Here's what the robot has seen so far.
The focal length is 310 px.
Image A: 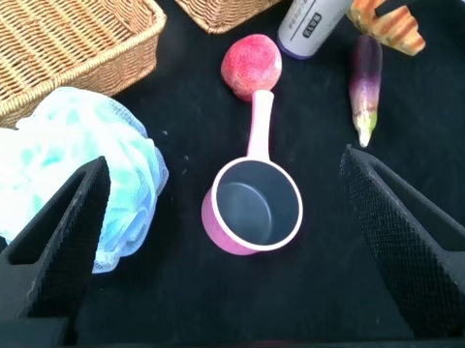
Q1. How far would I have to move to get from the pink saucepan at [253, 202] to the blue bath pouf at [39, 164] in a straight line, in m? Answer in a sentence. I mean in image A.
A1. Measured point to point, the pink saucepan at [253, 202] and the blue bath pouf at [39, 164] are 0.213 m apart.

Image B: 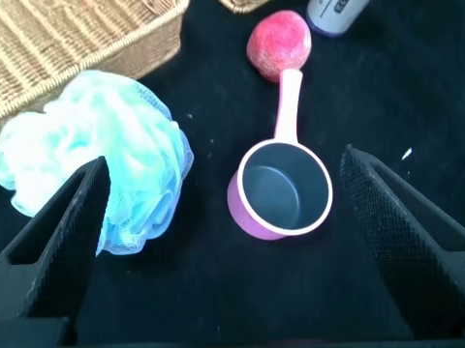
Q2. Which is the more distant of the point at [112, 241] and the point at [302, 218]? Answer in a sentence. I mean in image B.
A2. Depth comparison of the point at [112, 241] and the point at [302, 218]: the farther is the point at [302, 218].

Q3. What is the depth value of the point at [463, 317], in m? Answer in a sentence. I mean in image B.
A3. The depth of the point at [463, 317] is 0.072 m.

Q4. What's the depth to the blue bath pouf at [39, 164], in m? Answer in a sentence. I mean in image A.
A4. The blue bath pouf at [39, 164] has a depth from the camera of 0.192 m.

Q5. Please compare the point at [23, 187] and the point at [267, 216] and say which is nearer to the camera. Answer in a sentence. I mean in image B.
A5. In the depth comparison of the point at [23, 187] and the point at [267, 216], the closer one is the point at [23, 187].

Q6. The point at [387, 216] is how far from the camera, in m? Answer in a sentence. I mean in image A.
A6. Looking through the camera, the point at [387, 216] is about 0.099 m away.

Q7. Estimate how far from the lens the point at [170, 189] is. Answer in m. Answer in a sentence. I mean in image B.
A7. The photo places the point at [170, 189] at a depth of 0.230 m.

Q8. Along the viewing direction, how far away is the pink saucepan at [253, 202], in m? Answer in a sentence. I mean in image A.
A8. The camera sees the pink saucepan at [253, 202] at a depth of 0.341 m.

